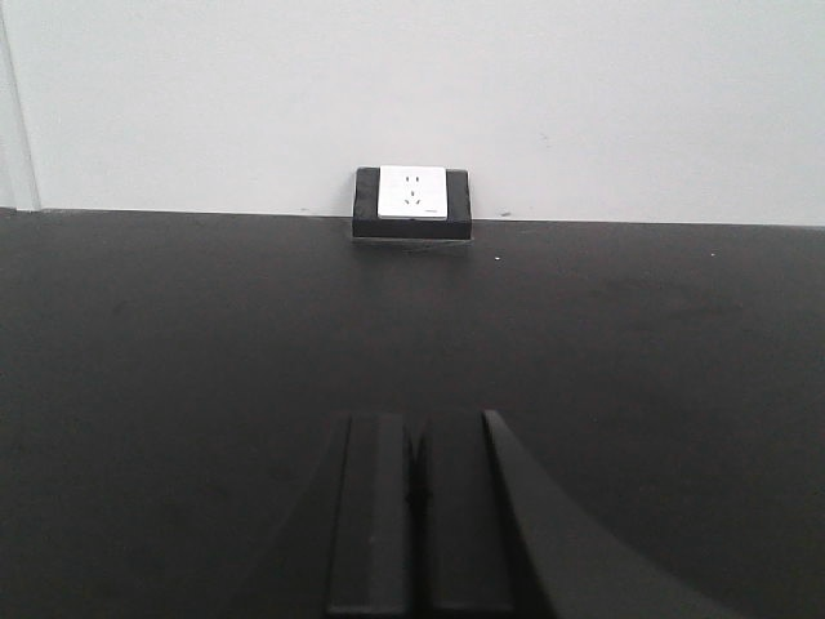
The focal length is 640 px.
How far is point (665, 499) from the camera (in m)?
0.370
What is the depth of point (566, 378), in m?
0.490
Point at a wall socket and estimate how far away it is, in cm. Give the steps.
Location: (410, 190)
Endpoints: (378, 193), (446, 193)
Size in the image = 446 - 378 = 68 px
True size ≈ 8.6 cm
Distance = focal length · true size / size in the image = 640 · 8.6 / 68 = 80.9 cm
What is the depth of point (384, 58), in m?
0.792
